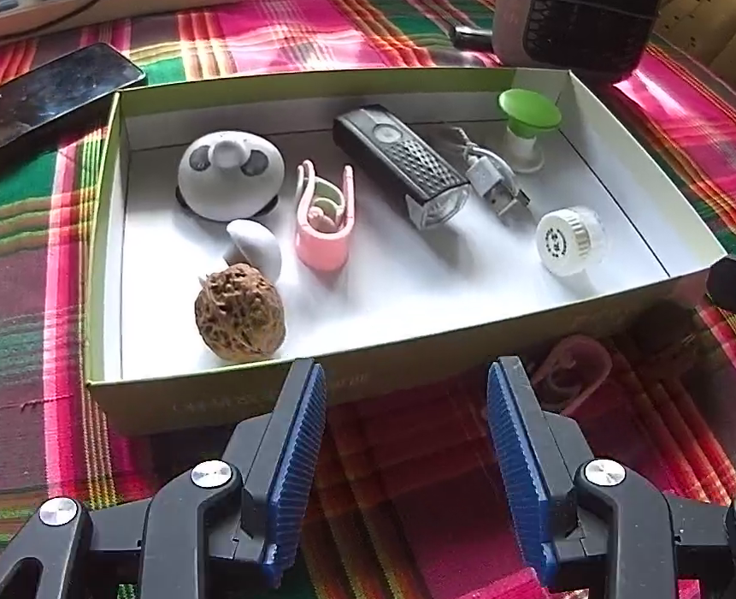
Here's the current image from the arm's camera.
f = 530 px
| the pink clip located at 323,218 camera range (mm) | 198 |
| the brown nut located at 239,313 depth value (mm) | 157 |
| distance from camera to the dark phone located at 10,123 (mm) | 222 |
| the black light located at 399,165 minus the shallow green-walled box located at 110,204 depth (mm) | 28 |
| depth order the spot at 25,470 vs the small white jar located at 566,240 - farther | small white jar located at 566,240 |
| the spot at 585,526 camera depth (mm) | 72 |
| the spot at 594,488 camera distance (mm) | 75 |
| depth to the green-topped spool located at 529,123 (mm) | 229 |
